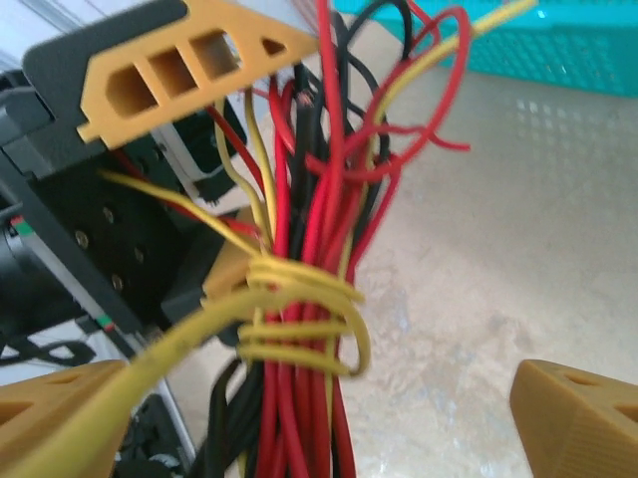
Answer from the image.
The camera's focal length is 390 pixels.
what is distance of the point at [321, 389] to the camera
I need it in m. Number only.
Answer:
0.082
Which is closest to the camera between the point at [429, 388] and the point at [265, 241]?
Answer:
point at [265, 241]
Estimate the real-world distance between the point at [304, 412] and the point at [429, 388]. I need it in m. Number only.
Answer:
0.206
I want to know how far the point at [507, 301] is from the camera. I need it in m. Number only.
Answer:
0.253
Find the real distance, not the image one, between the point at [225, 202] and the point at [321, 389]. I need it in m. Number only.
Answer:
0.424
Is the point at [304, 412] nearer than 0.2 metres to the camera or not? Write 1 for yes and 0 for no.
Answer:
1
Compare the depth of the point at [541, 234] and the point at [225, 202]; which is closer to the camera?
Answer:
point at [541, 234]
